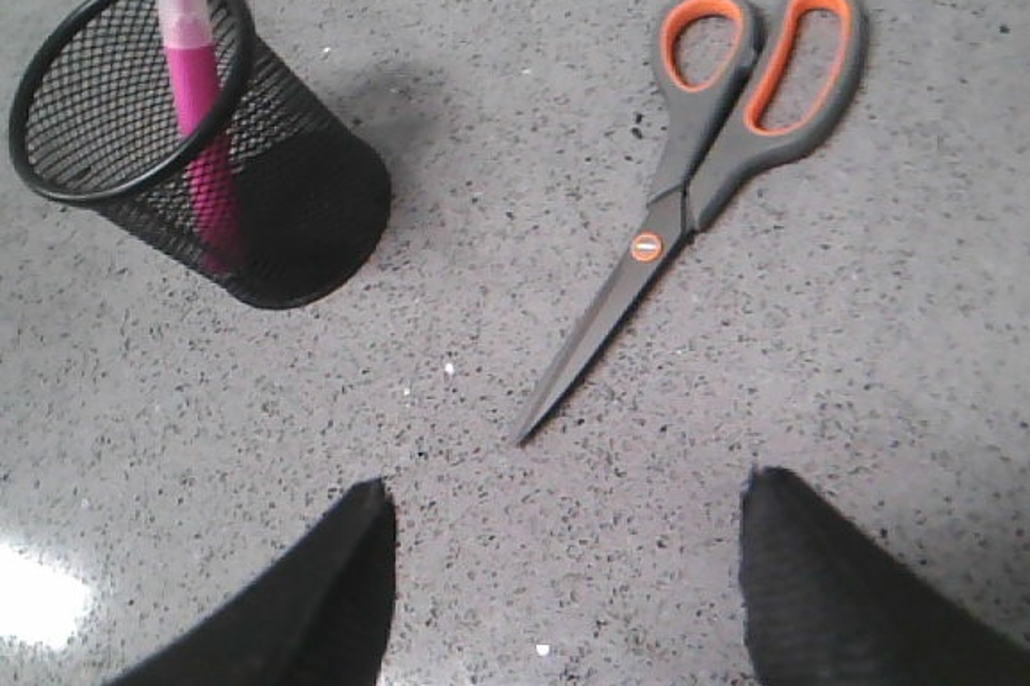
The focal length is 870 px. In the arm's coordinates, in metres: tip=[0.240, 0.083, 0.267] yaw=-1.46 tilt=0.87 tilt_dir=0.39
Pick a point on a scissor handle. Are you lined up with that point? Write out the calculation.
Scissor handle: pixel (745, 150)
Spot straight below the gripper: (757, 641)
Error right in the image ≈ 0.018 m
Error up in the image ≈ 0.154 m
Image right, in the arm's axes = (cos(yaw), sin(yaw)) = (cos(-1.46), sin(-1.46)) = (0.111, -0.994)
Image up, in the arm's axes = (-sin(yaw), cos(yaw)) = (0.994, 0.111)
Move = error right × image right + error up × image up = 0.018 × (0.111, -0.994) + 0.154 × (0.994, 0.111) = (0.155, -0.001) m
Target = tip + move = (0.240, 0.083) + (0.155, -0.001) = (0.395, 0.082) m
Distance to move = √(0.155² + (-0.001)²) = 0.155 m
Lined up (within 0.02 m)? 0.155 ≥ 0.02, so no
